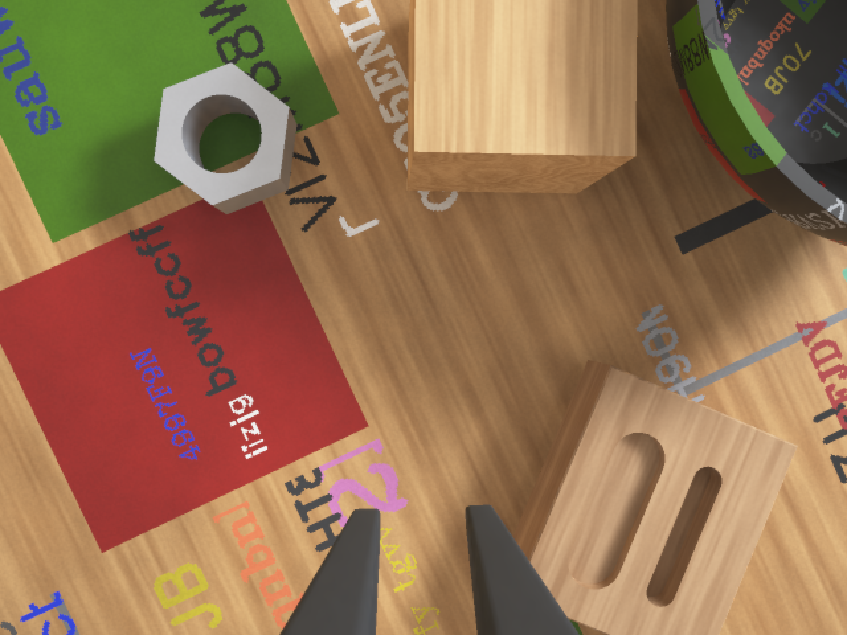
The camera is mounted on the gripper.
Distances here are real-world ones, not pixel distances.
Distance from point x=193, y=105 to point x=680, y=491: 16 centimetres
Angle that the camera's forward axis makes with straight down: 3°
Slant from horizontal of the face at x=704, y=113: 79°
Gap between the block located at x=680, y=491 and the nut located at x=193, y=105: 10 centimetres
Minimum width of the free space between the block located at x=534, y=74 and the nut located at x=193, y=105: 3 centimetres
